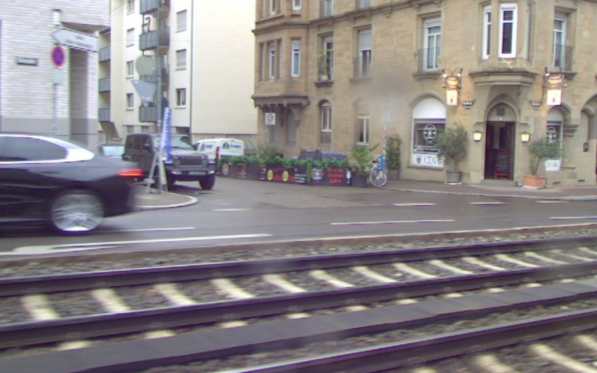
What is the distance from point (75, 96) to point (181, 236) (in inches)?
331

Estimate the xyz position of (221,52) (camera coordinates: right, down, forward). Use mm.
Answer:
(-5711, -9411, 46640)

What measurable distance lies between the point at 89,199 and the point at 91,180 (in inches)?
11.0

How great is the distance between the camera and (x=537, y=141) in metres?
23.9

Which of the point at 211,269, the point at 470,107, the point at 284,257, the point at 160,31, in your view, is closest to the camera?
the point at 211,269

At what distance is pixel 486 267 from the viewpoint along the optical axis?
865 cm

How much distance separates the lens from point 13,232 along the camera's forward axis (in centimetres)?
909

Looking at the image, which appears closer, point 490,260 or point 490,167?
point 490,260

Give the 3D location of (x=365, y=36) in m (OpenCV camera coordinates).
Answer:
(3.15, -6.79, 30.35)

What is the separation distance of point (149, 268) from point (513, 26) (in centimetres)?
2028

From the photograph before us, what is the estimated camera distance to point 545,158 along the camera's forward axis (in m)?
26.1

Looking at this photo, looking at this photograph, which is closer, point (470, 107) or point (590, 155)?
point (470, 107)

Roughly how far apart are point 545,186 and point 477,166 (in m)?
2.65

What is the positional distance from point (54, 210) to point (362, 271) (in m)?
4.59

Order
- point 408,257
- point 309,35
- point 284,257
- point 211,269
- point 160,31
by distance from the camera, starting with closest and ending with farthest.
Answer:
point 211,269, point 284,257, point 408,257, point 309,35, point 160,31

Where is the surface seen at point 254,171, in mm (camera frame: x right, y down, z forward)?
(-1956, -642, 27984)

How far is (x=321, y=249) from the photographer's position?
829 cm

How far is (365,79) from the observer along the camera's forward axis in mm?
29927

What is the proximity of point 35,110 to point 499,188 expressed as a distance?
15.5 metres

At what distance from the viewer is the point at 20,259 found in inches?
262

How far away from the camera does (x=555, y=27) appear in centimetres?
2602

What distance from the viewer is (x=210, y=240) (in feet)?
26.2

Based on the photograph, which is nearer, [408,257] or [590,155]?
[408,257]
